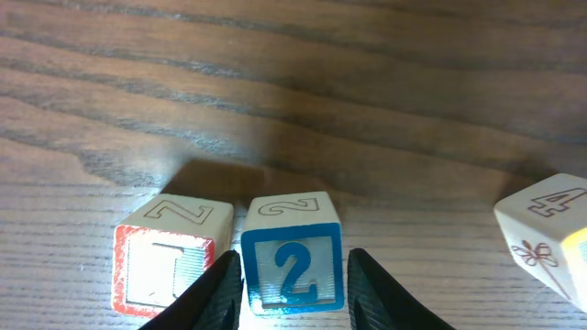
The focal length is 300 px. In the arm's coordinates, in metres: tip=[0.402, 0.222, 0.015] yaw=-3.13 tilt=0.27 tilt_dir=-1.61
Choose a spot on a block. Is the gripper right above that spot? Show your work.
Block: pixel (292, 236)
Where the gripper would land: (290, 272)
Error right in the picture ≈ 0.000 m
Error up in the picture ≈ 0.015 m
Picture right, in the arm's axes = (cos(yaw), sin(yaw)) = (cos(-3.13), sin(-3.13)) = (-1.000, -0.012)
Picture up, in the arm's axes = (-sin(yaw), cos(yaw)) = (0.012, -1.000)
Move = error right × picture right + error up × picture up = 0.000 × (-1.000, -0.012) + 0.015 × (0.012, -1.000) = (0.000, -0.015) m
Target = tip + move = (0.402, 0.222) + (0.000, -0.015) = (0.402, 0.207) m
Distance to move = √(0.000² + (-0.015)²) = 0.015 m
Lined up (within 0.02 m)? 0.015 < 0.02, so yes
